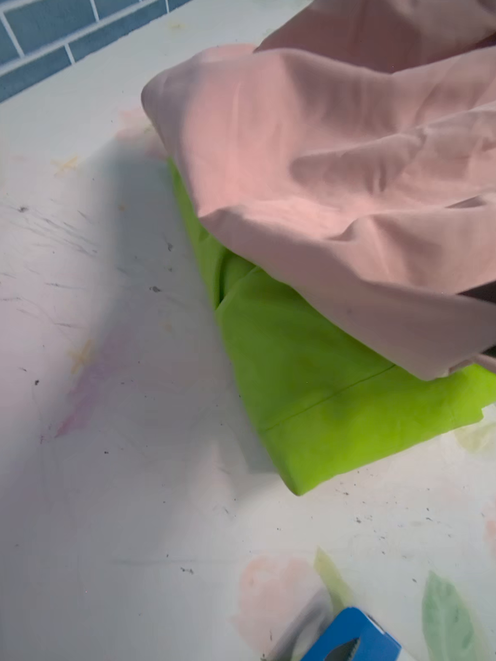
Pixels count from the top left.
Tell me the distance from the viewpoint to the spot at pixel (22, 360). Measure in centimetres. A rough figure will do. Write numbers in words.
nineteen centimetres
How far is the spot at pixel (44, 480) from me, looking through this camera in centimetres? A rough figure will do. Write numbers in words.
seventeen centimetres
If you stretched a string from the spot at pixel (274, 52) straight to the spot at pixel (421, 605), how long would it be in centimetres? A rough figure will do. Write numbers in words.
thirty-four centimetres
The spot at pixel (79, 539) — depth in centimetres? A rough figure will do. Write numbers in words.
fifteen centimetres
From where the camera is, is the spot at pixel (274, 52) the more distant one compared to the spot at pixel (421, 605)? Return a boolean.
true
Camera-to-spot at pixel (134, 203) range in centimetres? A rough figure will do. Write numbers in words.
twenty-six centimetres
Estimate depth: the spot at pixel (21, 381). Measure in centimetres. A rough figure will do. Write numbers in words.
nineteen centimetres
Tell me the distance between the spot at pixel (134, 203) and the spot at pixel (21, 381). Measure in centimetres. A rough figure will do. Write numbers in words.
sixteen centimetres
